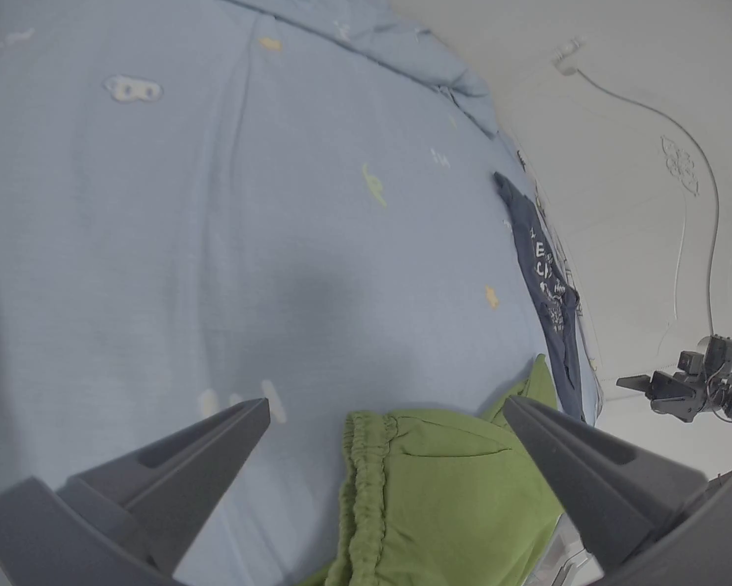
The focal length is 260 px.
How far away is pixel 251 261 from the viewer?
157 millimetres

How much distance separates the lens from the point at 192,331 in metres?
0.12

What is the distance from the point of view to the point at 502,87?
2.916 ft

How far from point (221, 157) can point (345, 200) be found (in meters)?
0.11

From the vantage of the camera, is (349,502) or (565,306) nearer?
(349,502)

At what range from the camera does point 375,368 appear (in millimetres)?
188

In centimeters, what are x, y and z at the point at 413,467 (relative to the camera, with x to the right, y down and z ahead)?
(3.0, 11.9, 15.2)

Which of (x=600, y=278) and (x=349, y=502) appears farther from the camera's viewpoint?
(x=600, y=278)

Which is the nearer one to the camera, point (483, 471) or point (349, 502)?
point (349, 502)

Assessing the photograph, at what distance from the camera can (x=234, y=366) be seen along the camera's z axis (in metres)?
0.13

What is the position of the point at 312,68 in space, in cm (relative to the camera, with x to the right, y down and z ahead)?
(-7.5, -28.8, 25.9)

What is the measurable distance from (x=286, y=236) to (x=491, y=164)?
2.017ft

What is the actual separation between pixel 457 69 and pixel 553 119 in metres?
0.57

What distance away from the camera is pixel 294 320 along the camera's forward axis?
0.16m

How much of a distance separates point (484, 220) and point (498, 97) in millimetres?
1036

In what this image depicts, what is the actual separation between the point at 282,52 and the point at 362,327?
34.6 centimetres

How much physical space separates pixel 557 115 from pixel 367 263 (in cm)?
113.5

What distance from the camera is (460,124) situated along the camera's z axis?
0.53 m

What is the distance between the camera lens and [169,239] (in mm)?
129

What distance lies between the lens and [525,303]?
1.346 feet

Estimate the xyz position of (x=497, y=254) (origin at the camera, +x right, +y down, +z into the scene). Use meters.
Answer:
(0.224, -0.064, 0.397)

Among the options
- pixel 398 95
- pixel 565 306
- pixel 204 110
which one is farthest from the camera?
pixel 565 306

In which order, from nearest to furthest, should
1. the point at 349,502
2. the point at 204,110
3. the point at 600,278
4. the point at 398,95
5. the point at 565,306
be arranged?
the point at 349,502 < the point at 204,110 < the point at 398,95 < the point at 565,306 < the point at 600,278
